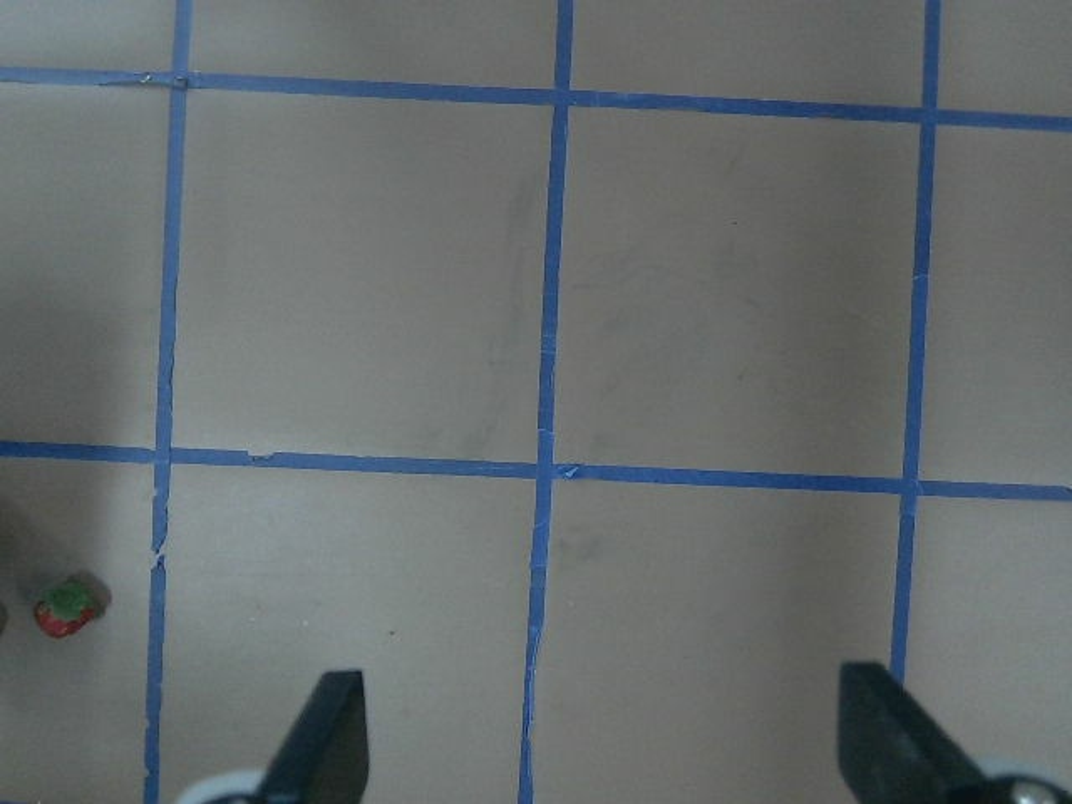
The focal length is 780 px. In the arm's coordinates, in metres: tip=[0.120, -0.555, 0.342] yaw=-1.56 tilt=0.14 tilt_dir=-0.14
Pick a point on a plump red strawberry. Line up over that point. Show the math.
Plump red strawberry: at (69, 603)
Where the gripper would land: (553, 514)
Gap right in the picture ≈ -0.301 m
Gap up in the picture ≈ -0.047 m
Picture right, in the arm's axes = (cos(yaw), sin(yaw)) = (cos(-1.56), sin(-1.56)) = (0.011, -1.000)
Picture up, in the arm's axes = (-sin(yaw), cos(yaw)) = (1.000, 0.011)
Move = gap right × picture right + gap up × picture up = -0.301 × (0.011, -1.000) + (-0.047) × (1.000, 0.011) = (-0.050, 0.300) m
Goal = tip + move = (0.120, -0.555) + (-0.050, 0.300) = (0.070, -0.255) m
Length of the move = √((-0.050)² + 0.300²) = 0.304 m
Lined up already (within 0.02 m)? 0.304 ≥ 0.02, so no
